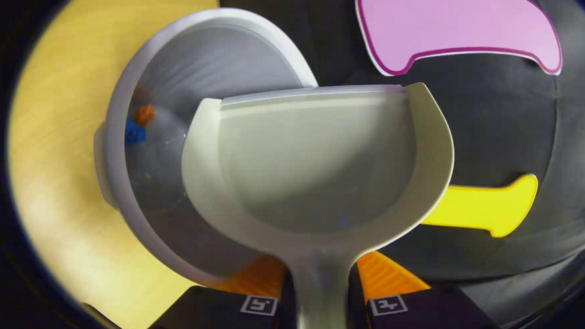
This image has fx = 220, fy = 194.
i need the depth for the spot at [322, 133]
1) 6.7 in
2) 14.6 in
1
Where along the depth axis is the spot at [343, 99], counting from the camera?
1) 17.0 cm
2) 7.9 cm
1
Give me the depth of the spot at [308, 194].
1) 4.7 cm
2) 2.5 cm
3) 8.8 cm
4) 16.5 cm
4
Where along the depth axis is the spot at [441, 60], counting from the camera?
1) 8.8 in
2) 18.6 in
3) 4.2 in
1
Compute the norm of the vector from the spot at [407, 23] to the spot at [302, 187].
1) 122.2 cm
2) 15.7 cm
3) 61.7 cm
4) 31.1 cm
4
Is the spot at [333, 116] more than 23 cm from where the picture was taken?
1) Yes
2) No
2
